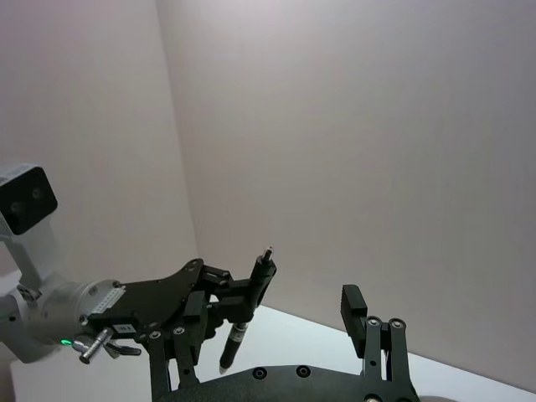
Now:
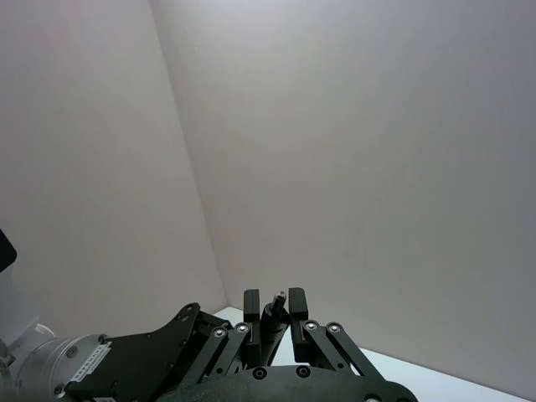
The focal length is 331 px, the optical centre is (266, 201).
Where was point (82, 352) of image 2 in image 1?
[100, 292]
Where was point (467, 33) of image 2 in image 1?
[438, 59]
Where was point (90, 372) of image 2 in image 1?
[109, 306]
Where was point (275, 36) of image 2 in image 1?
[274, 37]
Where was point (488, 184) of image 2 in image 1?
[444, 187]
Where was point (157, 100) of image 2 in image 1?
[154, 82]
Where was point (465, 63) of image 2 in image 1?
[434, 83]
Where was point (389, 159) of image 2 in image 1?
[364, 159]
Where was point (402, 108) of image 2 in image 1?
[380, 115]
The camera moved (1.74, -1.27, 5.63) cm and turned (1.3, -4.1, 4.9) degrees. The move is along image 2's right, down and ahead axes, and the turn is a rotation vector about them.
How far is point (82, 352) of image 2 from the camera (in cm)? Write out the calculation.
In image 1: (100, 292)
Lens distortion: small
Corrected for the turn = (100, 292) rotated by (-1.3, 4.1, -4.9) degrees = (136, 310)
Disparity in x = 136 - 82 = 54 px
Pixels from centre = 136 - 266 = -130 px
Depth = (focal length · move right - pixels from centre · move ahead) / disparity = (331 · 1.74 - (-130) · 5.63) / 54 = (575.94 - (-731.9)) / 54 = 1307.84 / 54 = 24.2 cm
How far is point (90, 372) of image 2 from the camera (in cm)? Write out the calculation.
In image 1: (109, 306)
Lens distortion: small
Corrected for the turn = (109, 306) rotated by (-1.3, 4.1, -4.9) degrees = (146, 323)
Disparity in x = 146 - 90 = 56 px
Pixels from centre = 146 - 266 = -120 px
Depth = (focal length · move right - pixels from centre · move ahead) / disparity = (331 · 1.74 - (-120) · 5.63) / 56 = (575.94 - (-675.6)) / 56 = 1251.54 / 56 = 22.3 cm
